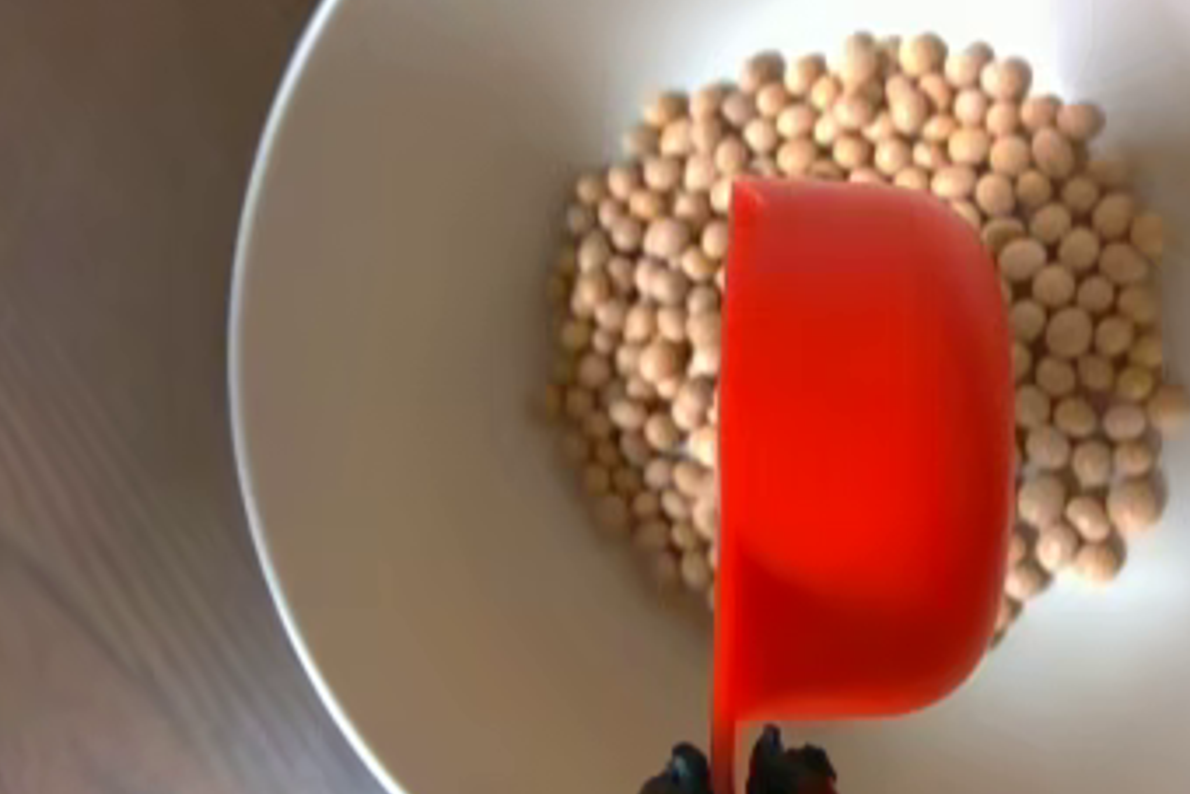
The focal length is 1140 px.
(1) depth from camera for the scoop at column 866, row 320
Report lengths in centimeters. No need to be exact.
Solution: roughly 10 cm
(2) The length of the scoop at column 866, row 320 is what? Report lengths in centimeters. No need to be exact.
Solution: roughly 5 cm
